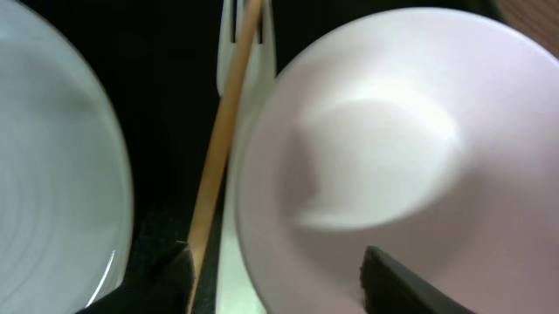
Q: Tell me the distance from the viewpoint to the point at (162,139). Measure in centimeters. Digits only.
A: 13.2
Q: Checking: how far is the point at (218,162) from the point at (116,17)? Measure in centimeters. Digits only.
A: 8.8
Q: I'd like to know the distance between the point at (162,139) and the point at (527,243). Measure in centimeters. Digits only.
A: 15.5
Q: Using depth, how far is the point at (283,194) from the point at (311,210)? Measure in centimeters. Digits only.
A: 1.5
